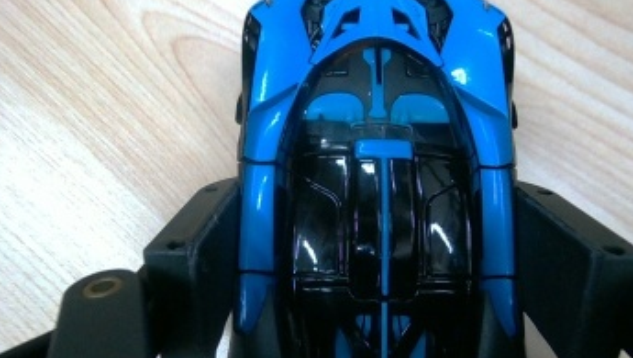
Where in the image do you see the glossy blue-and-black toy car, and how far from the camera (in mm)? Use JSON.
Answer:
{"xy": [378, 195], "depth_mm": 79}

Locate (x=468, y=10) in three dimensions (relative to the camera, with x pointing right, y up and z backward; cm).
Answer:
(3.4, 3.7, -8.8)

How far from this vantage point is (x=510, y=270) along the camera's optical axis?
0.078 m

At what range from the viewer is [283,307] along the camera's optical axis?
78 mm

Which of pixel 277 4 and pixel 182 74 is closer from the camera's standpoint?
pixel 277 4

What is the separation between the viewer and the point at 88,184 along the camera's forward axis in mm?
128

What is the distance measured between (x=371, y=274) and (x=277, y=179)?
27mm

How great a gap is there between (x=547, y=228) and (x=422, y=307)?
28 mm

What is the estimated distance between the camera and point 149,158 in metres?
0.129

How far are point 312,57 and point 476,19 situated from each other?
37mm

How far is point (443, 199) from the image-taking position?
0.080 metres

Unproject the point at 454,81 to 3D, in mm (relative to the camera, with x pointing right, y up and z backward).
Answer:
(29, 21, -84)

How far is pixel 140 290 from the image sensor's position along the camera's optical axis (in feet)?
0.203

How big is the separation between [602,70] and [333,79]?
0.107 m

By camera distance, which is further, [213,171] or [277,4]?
[213,171]

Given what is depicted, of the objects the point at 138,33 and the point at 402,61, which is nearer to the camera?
the point at 402,61

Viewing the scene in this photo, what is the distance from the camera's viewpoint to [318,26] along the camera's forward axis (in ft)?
0.290

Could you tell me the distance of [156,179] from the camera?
5.04 inches
